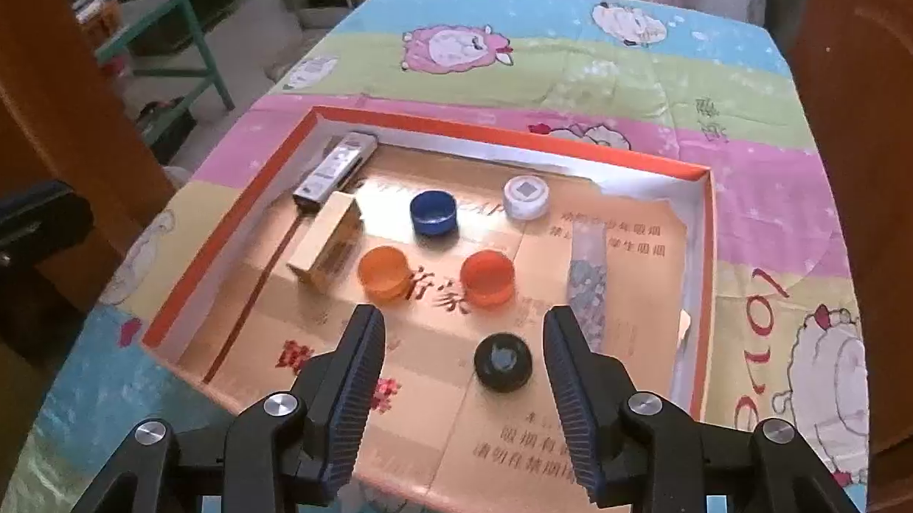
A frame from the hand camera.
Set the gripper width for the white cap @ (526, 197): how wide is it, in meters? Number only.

0.029

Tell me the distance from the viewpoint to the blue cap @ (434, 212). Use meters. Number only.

0.283

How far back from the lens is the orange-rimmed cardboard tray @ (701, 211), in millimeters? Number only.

259

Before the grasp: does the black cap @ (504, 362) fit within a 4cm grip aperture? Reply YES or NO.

YES

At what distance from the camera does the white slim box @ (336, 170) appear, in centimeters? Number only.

31.7

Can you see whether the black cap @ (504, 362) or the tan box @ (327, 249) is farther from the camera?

tan box

